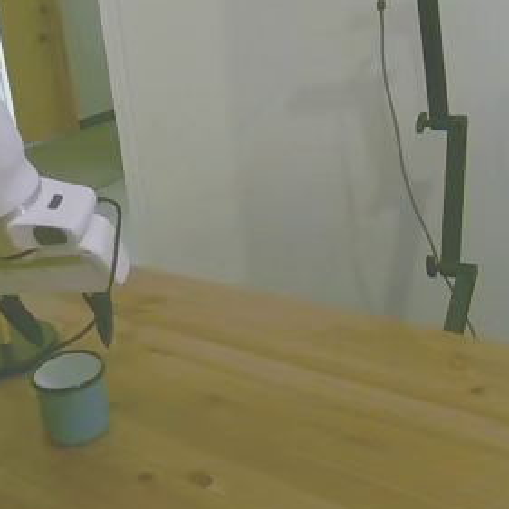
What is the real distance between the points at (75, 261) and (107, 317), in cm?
10.4
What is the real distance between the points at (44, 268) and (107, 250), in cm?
7.7
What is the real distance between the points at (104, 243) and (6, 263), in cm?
11.7
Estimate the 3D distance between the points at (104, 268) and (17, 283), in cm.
10.9
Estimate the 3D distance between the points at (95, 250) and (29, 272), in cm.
9.2
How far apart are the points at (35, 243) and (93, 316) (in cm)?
13.2
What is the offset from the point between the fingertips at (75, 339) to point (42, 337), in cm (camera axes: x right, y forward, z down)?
-3.9, 0.9, 0.0
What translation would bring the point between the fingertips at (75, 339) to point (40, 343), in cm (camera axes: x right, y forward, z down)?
-4.0, 0.4, 0.5
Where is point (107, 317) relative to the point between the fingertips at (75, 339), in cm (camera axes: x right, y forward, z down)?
4.1, -3.6, -3.3
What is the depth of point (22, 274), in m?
0.738
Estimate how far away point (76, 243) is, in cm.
68.0
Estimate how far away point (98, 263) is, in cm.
69.9
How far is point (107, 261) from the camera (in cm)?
69.4
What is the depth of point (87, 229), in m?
0.692
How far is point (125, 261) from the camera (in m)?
0.725
